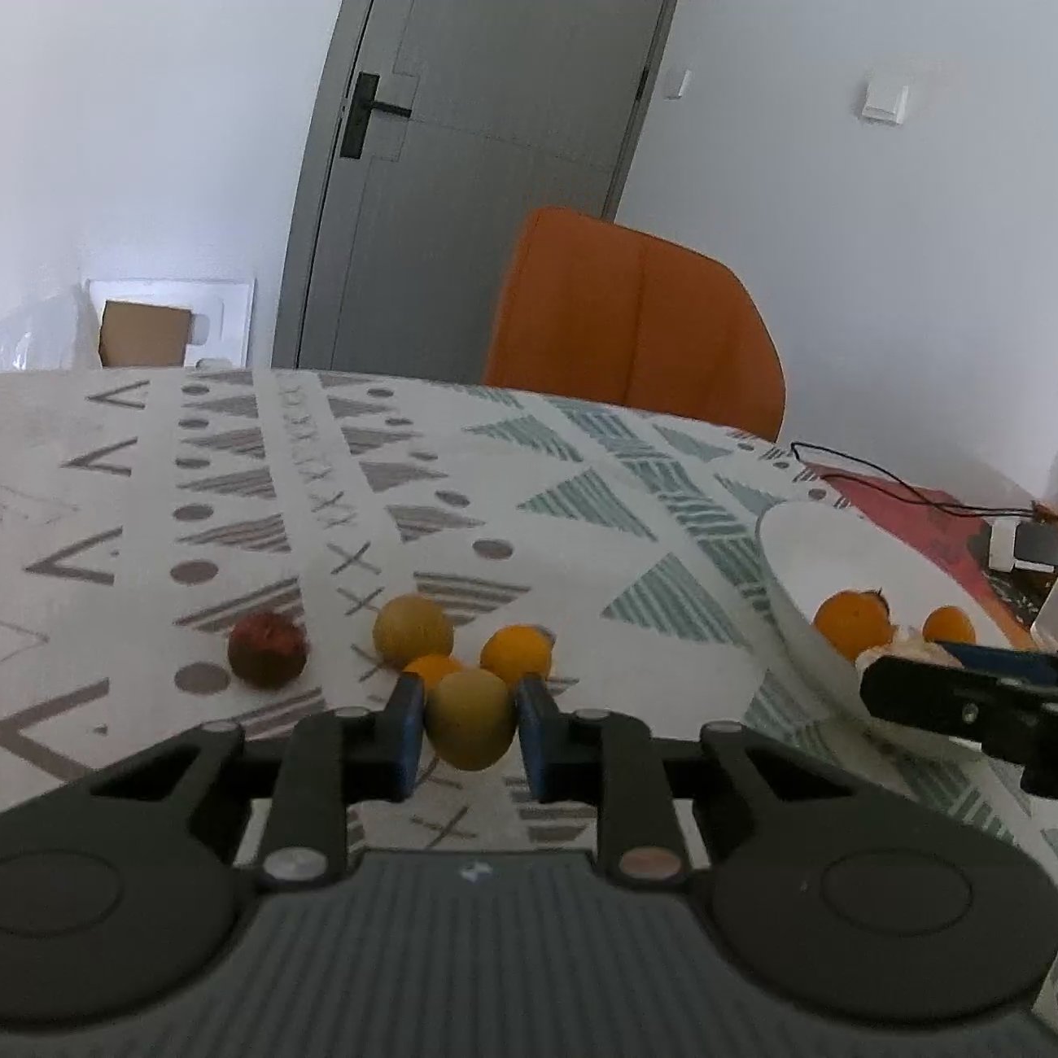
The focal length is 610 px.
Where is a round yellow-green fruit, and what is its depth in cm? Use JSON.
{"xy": [469, 706], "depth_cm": 12.8}
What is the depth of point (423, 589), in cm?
24.2
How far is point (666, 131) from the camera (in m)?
1.311
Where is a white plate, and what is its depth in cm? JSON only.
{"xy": [816, 548], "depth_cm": 32.3}
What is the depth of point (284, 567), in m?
0.226
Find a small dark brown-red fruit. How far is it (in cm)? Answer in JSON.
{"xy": [265, 648], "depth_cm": 18.0}
